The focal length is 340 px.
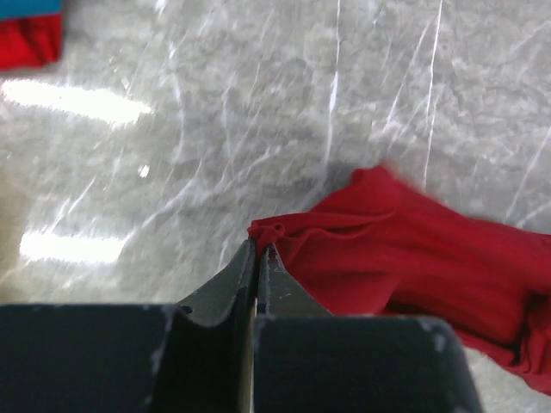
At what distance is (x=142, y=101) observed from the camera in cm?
23.8

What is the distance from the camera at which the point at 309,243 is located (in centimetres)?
20.9

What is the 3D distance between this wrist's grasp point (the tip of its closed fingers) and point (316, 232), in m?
0.064

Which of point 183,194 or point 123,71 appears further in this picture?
point 183,194

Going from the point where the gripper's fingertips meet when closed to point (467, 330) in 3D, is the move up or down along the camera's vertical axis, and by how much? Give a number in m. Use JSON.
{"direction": "down", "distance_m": 0.097}

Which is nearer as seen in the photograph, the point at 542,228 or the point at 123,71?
the point at 123,71

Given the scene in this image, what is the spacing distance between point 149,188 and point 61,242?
0.073 m

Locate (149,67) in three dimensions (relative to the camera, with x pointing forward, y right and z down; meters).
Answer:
(0.235, -0.088, -0.099)

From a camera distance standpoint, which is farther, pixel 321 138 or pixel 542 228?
pixel 542 228

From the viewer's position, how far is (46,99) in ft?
0.724

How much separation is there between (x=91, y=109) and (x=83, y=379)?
9.55 inches

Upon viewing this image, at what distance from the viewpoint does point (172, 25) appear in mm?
233

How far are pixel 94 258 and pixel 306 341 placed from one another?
0.262 metres

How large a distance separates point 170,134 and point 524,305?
0.351 m

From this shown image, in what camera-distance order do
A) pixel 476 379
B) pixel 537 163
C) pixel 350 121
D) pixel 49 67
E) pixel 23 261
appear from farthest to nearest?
pixel 476 379 → pixel 537 163 → pixel 350 121 → pixel 23 261 → pixel 49 67

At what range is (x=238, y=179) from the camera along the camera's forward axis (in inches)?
10.75

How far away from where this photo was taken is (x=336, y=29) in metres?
0.270

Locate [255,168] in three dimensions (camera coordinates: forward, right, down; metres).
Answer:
(0.275, -0.016, -0.033)

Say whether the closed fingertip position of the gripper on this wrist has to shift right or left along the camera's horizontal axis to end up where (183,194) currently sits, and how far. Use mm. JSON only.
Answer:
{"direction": "left", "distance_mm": 65}

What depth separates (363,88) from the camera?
0.288 m

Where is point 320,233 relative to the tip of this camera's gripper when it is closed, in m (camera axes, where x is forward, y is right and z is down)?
(0.057, 0.034, -0.002)

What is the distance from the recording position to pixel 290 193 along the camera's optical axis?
0.290 m

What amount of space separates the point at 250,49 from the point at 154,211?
143 millimetres

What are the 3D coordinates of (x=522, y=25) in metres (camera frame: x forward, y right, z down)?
(0.325, 0.241, -0.178)

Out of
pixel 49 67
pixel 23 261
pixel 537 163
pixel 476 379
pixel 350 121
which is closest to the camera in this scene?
pixel 49 67

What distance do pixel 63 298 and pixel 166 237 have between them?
0.289 feet

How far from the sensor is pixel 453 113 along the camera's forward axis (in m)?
0.323
